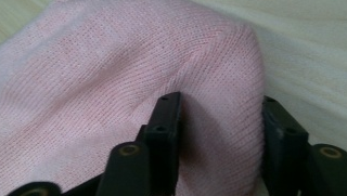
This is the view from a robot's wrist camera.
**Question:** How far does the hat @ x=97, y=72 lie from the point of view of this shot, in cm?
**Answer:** Looks like 11.2 centimetres.

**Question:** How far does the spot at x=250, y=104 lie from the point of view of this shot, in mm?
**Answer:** Maybe 85 millimetres.

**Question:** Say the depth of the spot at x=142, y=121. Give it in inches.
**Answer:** About 4.1 inches.

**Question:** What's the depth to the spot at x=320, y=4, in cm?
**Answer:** About 10.9 centimetres.

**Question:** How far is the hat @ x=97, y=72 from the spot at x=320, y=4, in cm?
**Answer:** 11.3 centimetres or so.

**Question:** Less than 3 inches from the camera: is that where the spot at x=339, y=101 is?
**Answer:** no

